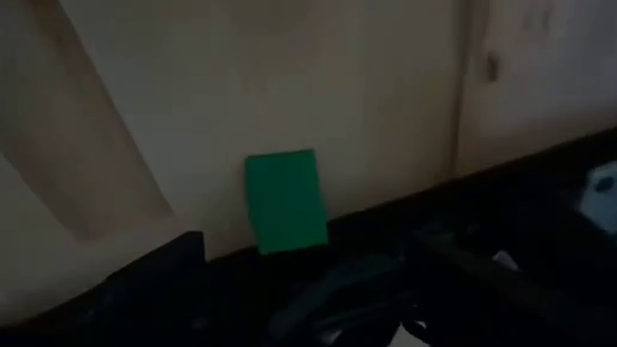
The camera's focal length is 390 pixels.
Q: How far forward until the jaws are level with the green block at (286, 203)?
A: Around 5.7 centimeters
